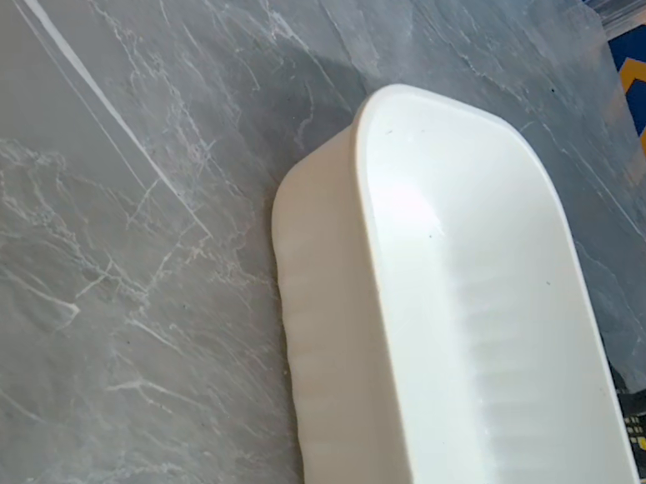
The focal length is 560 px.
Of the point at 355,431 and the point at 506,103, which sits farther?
the point at 506,103

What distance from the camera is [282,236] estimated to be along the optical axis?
253 mm

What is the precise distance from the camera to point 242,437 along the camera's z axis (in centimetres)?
22.4

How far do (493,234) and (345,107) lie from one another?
0.357 feet

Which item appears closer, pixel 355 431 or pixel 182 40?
pixel 355 431

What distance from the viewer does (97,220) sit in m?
0.200

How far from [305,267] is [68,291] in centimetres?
9.8

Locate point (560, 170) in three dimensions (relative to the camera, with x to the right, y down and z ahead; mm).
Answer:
(194, -58, 537)

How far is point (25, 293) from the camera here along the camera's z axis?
0.173m

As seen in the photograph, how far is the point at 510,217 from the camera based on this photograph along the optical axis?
34.5cm

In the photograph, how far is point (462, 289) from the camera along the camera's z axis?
357mm

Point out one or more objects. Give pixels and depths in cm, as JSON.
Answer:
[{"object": "white bin", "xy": [327, 381], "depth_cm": 22.8}]

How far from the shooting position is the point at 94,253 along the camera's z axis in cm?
19.5

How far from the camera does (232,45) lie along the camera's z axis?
27.8 cm

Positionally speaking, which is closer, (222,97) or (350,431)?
(350,431)

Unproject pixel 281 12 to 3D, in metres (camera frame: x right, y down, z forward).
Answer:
(-0.025, -0.121, 0.315)

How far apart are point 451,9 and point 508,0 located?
126 millimetres

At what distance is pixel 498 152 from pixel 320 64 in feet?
0.344
